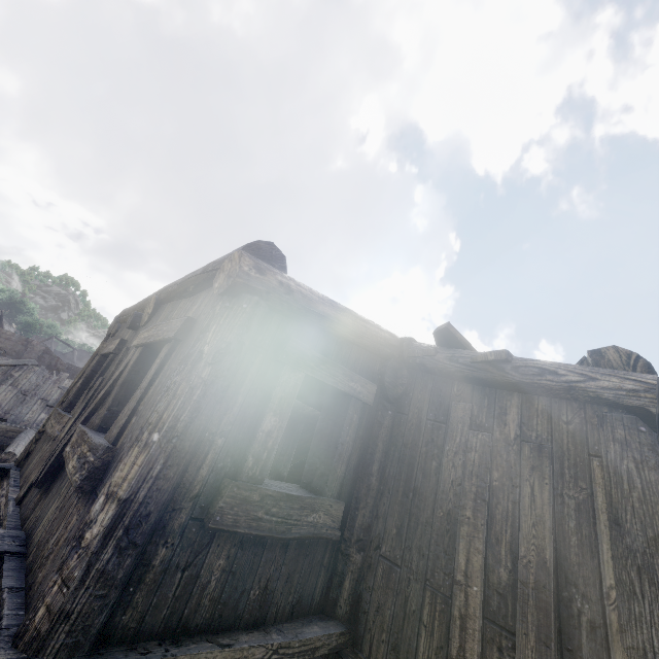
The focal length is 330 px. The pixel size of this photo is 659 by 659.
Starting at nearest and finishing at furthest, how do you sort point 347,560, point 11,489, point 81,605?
point 81,605 < point 347,560 < point 11,489

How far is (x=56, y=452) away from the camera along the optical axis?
11.0 ft

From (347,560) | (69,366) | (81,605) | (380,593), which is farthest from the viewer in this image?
(69,366)

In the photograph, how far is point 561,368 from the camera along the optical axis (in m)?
2.89

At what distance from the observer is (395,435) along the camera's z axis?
12.1 ft

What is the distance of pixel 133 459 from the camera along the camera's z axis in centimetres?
208

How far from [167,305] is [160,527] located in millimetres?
2699

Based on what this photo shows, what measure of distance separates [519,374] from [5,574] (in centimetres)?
429

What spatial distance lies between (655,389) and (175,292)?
4.52 metres

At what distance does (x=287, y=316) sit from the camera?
9.92 feet

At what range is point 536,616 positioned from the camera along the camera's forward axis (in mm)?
2146

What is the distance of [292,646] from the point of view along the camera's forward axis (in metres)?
2.40

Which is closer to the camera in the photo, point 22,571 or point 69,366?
point 22,571

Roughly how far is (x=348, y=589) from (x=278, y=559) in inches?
33.8

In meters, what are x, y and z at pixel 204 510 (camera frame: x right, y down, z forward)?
(-0.87, 1.25, 2.28)

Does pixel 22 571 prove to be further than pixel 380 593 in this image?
No

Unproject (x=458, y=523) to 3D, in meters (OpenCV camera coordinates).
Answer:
(1.08, 1.62, 2.75)

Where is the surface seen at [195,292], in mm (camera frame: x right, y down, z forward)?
(-1434, -390, 3516)

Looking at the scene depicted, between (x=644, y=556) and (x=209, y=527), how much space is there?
2.75 meters

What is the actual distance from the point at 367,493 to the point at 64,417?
4.01 metres

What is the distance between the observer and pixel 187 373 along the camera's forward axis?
235 centimetres

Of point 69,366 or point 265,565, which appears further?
point 69,366

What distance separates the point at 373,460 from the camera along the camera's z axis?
356cm
